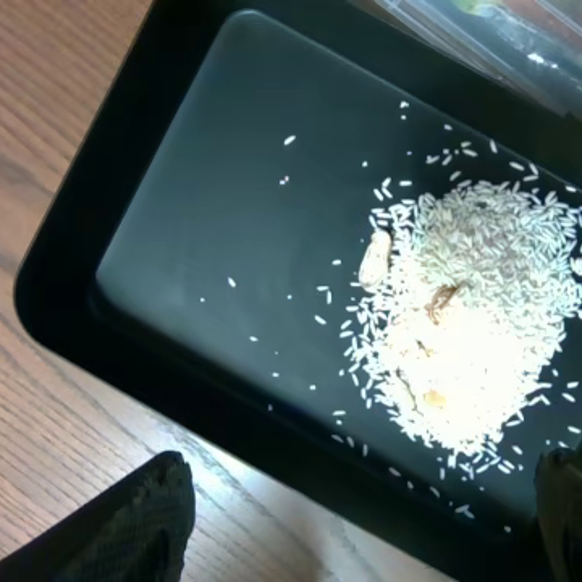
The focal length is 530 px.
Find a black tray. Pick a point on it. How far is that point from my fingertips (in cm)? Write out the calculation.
Where the fingertips would meet: pixel (354, 478), depth ≈ 9.5 cm
Black tray: pixel (311, 70), depth ≈ 24.8 cm
Ahead = object depth − fingertip depth = 24.8 − 9.5 = 15.3 cm
Right of the fingertips ≈ -2.2 cm
Down from the fingertips ≈ -13.9 cm
Distance = √(ahead² + right² + down²) = √(15.3² + (-2.2)² + (-13.9)²) = 20.8 cm
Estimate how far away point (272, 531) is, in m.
0.265
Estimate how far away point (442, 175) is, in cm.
24.7
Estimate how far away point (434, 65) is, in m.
0.221
